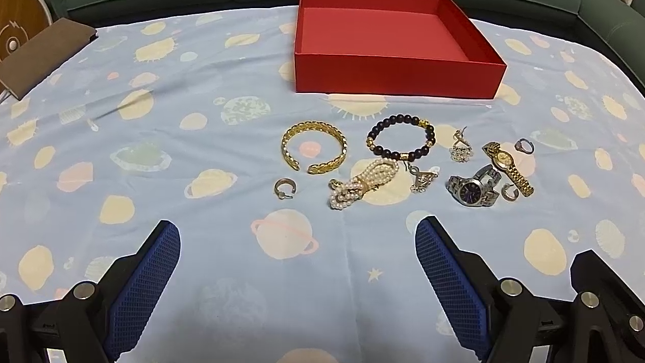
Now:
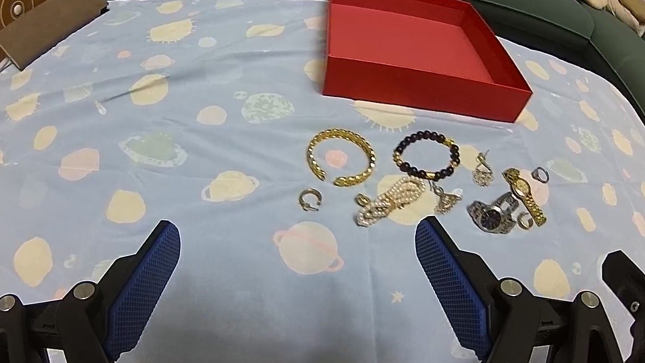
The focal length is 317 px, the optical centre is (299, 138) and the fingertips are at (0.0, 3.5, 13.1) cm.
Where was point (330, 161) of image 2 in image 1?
[304, 152]
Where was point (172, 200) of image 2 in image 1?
[159, 200]
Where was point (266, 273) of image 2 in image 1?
[245, 260]
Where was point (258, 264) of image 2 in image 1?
[237, 252]
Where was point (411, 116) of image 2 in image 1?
[383, 103]
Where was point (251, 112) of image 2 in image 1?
[230, 115]
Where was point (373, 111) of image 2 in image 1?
[346, 102]
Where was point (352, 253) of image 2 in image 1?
[328, 236]
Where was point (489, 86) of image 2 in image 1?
[462, 64]
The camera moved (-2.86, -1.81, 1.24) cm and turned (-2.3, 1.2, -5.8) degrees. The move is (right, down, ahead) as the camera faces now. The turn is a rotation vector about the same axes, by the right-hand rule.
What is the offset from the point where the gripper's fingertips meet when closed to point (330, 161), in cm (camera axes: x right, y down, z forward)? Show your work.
Match in image 1: (304, 152)
Lens distortion: small
With the camera's turn undone = (304, 152) rotated by (2.3, -1.2, 5.8) degrees = (297, 139)
Disparity in x = 297 − 330 = -33 px
Pixels from centre = 297 − 299 = -2 px
Depth = (focal length × move right − pixels from centre × move ahead) ÷ disparity = (317 × (-2.86) − (-2) × 1.24) ÷ (-33) = (-906.62 − (-2.48)) ÷ (-33) = -904.14 ÷ (-33) = 27.4 cm
Right of the camera = (x − centre x) × depth ÷ focal length = (330 − 299) × 27.4 ÷ 317 = 2.7 cm
Down from the camera = (y − centre y) × depth ÷ focal length = (161 − 138) × 27.4 ÷ 317 = 2.0 cm
Offset = (right, down, depth) − fingertips = (2.7, 2.0, 27.4) − (0.0, 3.5, 13.1) = (2.7, -1.5, 14.3) cm
Between the fingers? no
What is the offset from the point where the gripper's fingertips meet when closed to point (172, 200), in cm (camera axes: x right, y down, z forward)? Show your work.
Match in image 1: (159, 200)
Lens distortion: large, but it has little effect on this depth
With the camera's turn undone = (159, 200) rotated by (2.3, -1.2, 5.8) degrees = (147, 173)
Disparity in y = 173 − 200 = -27 px
Pixels from centre = 173 − 138 = 35 px
Depth = (focal length × move down − pixels from centre × move ahead) ÷ disparity = (317 × (-1.81) − 35 × 1.24) ÷ (-27) = (-573.77 − 43.4) ÷ (-27) = -617.17 ÷ (-27) = 22.9 cm
Right of the camera ≈ -9.9 cm
Down from the camera ≈ 4.8 cm
Offset = (right, down, depth) − fingertips = (-9.9, 4.8, 22.9) − (0.0, 3.5, 13.1) = (-9.9, 1.3, 9.8) cm
Between the fingers? no
